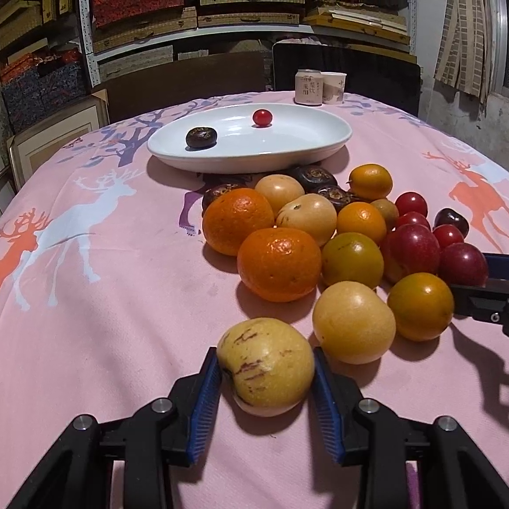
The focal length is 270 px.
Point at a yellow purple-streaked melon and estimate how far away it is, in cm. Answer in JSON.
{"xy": [265, 366], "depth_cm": 9.2}
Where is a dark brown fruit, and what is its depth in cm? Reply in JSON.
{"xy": [201, 137], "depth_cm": 29.3}
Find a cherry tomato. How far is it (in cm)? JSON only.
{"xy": [262, 118], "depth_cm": 34.6}
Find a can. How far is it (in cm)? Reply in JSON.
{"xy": [308, 88], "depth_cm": 48.1}
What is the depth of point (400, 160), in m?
0.30
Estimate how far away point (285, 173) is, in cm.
24.3
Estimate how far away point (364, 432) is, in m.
0.07
